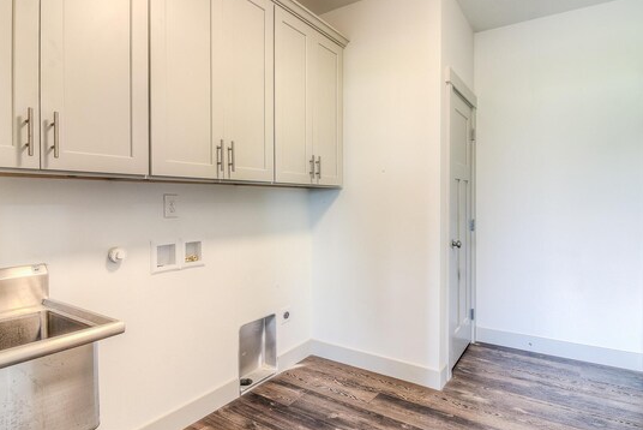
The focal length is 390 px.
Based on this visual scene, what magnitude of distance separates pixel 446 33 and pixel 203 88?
1.77 m

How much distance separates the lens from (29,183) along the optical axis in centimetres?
155

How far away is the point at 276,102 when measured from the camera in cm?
228

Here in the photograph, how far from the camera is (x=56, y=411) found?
117 cm

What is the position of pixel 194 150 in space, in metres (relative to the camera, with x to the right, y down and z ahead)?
(-0.59, -0.30, 1.79)

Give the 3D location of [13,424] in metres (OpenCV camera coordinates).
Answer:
(-0.85, 0.58, 1.08)

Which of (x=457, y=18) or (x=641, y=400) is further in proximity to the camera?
(x=457, y=18)

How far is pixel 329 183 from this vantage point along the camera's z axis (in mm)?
2806

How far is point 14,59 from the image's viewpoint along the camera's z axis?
122 cm

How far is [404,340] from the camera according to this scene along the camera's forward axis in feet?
9.00

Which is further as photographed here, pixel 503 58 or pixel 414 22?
pixel 503 58

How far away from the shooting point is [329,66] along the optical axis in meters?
2.77

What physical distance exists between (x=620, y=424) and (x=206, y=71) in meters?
2.90

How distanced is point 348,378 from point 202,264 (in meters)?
1.33

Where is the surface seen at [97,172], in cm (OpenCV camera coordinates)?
(-84, -16, 145)

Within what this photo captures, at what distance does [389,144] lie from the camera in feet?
9.04

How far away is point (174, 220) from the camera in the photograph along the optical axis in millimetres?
2093

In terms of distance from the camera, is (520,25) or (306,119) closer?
(306,119)

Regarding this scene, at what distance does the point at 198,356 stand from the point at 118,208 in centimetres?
96

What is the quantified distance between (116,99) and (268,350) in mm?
1990

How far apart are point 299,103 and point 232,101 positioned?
602 mm
